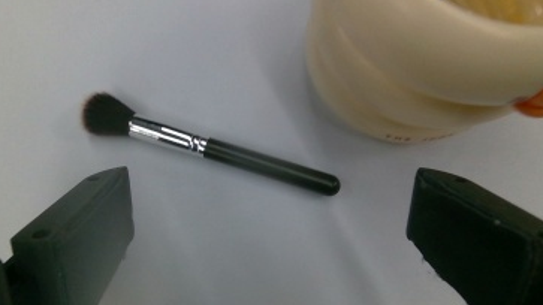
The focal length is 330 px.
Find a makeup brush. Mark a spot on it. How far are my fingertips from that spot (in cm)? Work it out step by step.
Where the fingertips would meet: at (265, 185), depth ≈ 11.2 cm
Makeup brush: at (109, 120), depth ≈ 18.5 cm
Forward = object depth − fingertip depth = 18.5 − 11.2 = 7.3 cm
Right of the fingertips ≈ -8.3 cm
Down from the fingertips ≈ -3.2 cm
Distance = √(forward² + right² + down²) = √(7.3² + (-8.3)² + (-3.2)²) = 11.5 cm
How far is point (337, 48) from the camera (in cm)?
13.5
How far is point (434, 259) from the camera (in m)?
0.087
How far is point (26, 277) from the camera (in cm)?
6.3
